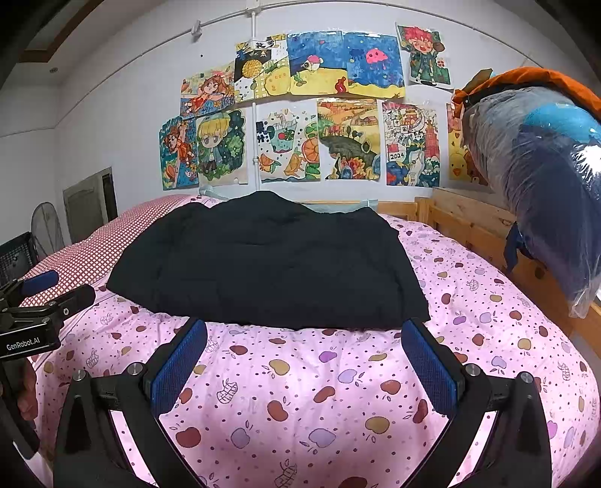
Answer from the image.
Report the depth value at the wooden bed rail at <470, 225>. [centimeters] Number only.
57.3
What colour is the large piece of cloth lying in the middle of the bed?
Black
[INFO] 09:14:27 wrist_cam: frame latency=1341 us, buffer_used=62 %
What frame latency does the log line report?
1341 us
Compute the depth difference, the spot at pixel <142, 193> minus the spot at pixel <367, 283>. [centimeters] Number only.
77.5
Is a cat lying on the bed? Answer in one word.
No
The spot at pixel <360, 297> and the spot at pixel <186, 100>: how much farther off is the second one? [centimeters] Number only.
57.8
how far away is the spot at pixel <203, 137> from the camera in this shot
[centimeters] Number only.
92.8
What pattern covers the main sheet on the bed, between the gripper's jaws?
It has a print of small fruit shapes, such as apples, scattered among tiny dots.
